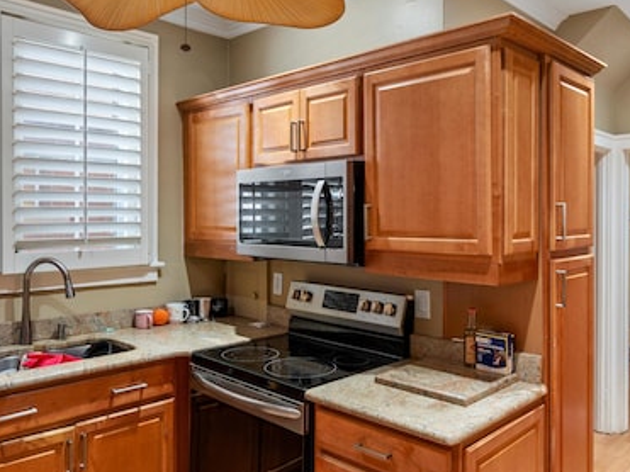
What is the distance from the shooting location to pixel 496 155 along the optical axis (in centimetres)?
186

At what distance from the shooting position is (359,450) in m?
1.88

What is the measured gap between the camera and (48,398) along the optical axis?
232cm

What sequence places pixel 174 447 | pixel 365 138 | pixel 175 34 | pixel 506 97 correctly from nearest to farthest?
1. pixel 506 97
2. pixel 365 138
3. pixel 174 447
4. pixel 175 34

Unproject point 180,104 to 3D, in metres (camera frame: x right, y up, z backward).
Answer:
(-0.76, 0.76, -3.38)

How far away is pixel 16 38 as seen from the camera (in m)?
2.81

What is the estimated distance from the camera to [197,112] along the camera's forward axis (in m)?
3.30

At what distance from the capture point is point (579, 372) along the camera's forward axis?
2.24 meters

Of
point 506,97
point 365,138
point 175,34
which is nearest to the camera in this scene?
point 506,97

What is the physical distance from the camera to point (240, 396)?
2.28 m

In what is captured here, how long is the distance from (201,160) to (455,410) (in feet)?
6.77

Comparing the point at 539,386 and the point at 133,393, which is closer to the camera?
the point at 539,386

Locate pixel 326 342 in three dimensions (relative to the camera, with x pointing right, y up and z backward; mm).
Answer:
(65, -512, -2781)

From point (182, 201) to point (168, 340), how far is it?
0.93 metres

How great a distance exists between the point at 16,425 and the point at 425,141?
6.05ft

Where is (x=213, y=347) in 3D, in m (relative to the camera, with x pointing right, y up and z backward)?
(-0.46, -0.51, -2.69)

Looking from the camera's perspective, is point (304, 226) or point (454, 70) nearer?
point (454, 70)

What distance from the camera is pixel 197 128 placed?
3302mm

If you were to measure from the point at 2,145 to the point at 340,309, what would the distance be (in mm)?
1745

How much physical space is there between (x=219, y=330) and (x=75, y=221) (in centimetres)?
91

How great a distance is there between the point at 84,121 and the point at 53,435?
154 centimetres

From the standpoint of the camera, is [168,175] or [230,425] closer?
[230,425]

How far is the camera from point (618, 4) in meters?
2.89
